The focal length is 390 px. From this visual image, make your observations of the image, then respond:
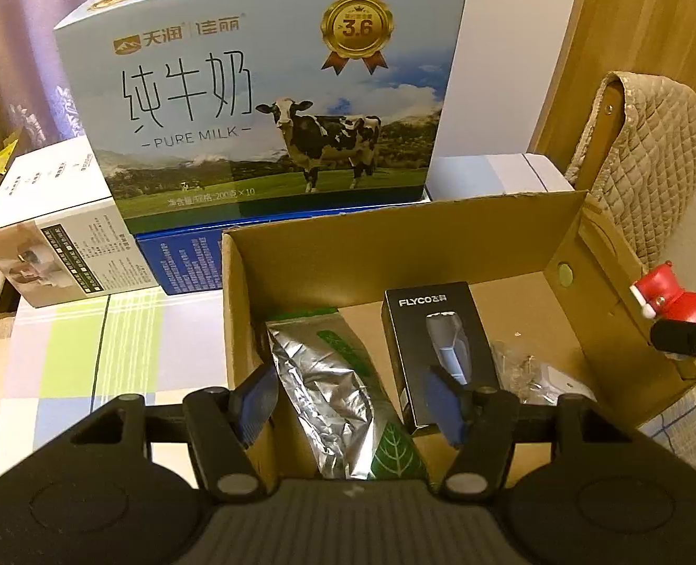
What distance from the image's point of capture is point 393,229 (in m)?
0.306

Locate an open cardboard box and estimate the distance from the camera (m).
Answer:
(395, 231), 0.308 m

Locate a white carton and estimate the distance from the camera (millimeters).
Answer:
(49, 228), 284 millimeters

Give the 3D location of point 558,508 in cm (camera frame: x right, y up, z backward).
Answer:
(3.4, -3.7, -4.9)

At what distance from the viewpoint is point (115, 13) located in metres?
0.164

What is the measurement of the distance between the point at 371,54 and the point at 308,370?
23.9cm

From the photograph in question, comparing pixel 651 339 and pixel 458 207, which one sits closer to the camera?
pixel 651 339

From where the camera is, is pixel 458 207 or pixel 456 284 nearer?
pixel 458 207

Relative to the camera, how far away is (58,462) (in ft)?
0.177

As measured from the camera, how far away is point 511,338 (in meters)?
0.371

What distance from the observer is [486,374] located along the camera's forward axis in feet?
0.970

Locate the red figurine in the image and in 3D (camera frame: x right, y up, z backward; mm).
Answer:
[678, 302], at (197, -13, -171)

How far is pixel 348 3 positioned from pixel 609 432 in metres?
0.249

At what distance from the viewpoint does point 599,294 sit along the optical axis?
1.072 ft

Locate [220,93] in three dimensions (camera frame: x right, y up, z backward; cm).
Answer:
(-8.6, 12.7, -23.2)

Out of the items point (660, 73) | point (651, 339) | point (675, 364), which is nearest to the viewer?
point (651, 339)

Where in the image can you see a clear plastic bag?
[532, 369]

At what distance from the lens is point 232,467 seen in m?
0.065

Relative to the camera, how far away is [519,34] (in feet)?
1.686

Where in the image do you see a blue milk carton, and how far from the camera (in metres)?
(270,97), 0.242 metres

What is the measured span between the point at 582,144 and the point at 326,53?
0.522 meters

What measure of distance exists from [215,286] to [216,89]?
8.40 inches

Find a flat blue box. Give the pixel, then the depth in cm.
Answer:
[180,259], 34.9 cm
